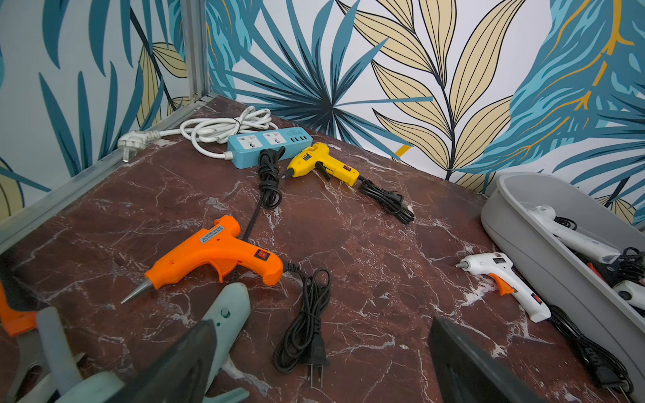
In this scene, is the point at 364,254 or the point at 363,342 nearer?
the point at 363,342

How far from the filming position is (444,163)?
58.8 cm

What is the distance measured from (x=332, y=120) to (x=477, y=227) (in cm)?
39.4

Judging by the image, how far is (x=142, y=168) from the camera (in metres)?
0.33

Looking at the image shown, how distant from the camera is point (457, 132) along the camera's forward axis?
21.13 inches

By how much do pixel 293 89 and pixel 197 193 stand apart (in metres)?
0.33

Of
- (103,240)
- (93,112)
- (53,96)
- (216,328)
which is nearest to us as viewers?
(216,328)

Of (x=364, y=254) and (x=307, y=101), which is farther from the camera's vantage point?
(x=307, y=101)

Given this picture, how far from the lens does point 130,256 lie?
0.804 ft

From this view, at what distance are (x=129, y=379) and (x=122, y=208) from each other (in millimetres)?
182

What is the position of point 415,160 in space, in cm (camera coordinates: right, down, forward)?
(24.6, -9.9, 59.2)

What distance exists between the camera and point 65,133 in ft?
1.02

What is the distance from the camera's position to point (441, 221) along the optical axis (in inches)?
17.85

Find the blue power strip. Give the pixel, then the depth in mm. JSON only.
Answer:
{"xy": [268, 143], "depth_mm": 403}

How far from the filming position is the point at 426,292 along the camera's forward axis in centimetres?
32.9

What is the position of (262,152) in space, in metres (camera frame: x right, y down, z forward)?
(-0.097, -0.073, 0.369)

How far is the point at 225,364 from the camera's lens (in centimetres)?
20.9

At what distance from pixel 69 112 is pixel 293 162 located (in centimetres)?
31.2
